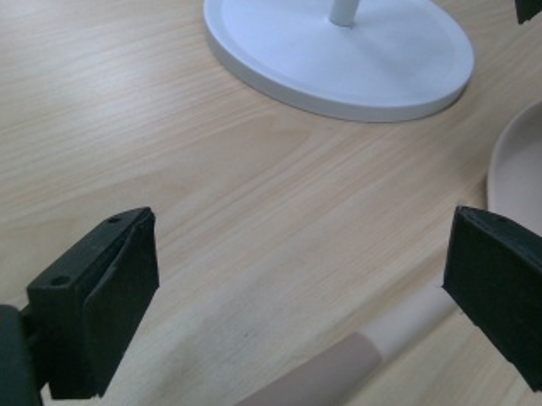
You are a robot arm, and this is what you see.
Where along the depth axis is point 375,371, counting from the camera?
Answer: 14.4 centimeters.
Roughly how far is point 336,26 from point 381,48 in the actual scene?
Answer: 3.9 centimeters.
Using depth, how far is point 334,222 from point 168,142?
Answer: 9.9 centimeters.
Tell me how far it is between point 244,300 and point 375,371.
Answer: 5.9 centimeters.
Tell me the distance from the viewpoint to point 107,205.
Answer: 17.2 centimeters.
